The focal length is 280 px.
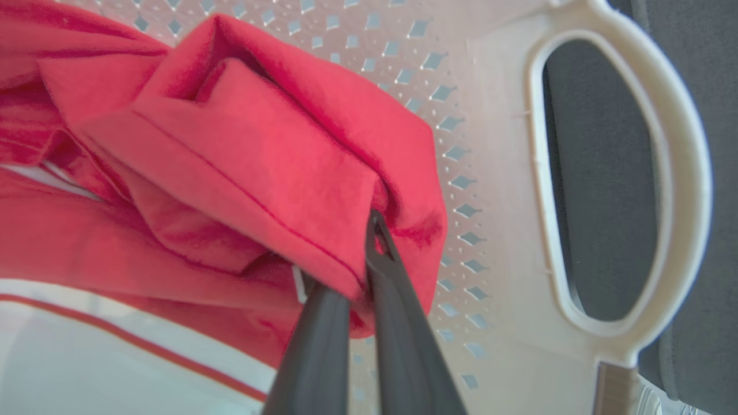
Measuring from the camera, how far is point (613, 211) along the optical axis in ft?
0.812

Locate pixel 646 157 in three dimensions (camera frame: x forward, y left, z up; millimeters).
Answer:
(214, -223, 35)

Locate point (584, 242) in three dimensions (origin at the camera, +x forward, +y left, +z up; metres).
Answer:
(0.280, -0.222, -0.044)

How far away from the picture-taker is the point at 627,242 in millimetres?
244

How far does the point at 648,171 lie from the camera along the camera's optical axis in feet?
0.707

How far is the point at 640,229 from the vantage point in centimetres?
23.1

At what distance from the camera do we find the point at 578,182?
27.1 centimetres

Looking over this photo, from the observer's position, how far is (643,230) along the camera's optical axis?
22.9 cm

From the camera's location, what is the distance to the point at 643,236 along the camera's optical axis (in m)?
0.230

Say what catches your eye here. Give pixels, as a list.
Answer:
- clothing [259,155]

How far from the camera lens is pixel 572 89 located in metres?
0.252
